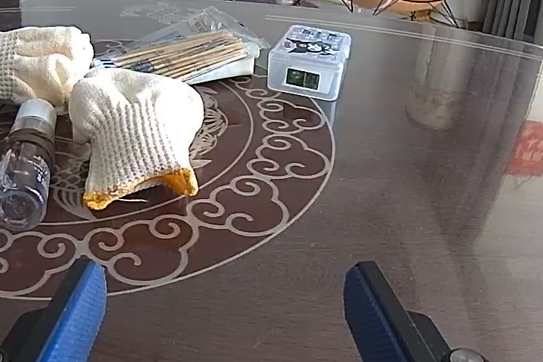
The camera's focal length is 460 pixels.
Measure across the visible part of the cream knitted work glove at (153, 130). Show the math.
Real size ≈ 6.5 cm
Endpoints: (91, 140), (201, 123)
Size in pixels = √((201 − 91)² + (140 − 123)²) = 111 px
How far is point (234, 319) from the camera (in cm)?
18.1
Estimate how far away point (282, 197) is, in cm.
25.2
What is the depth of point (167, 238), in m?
0.22
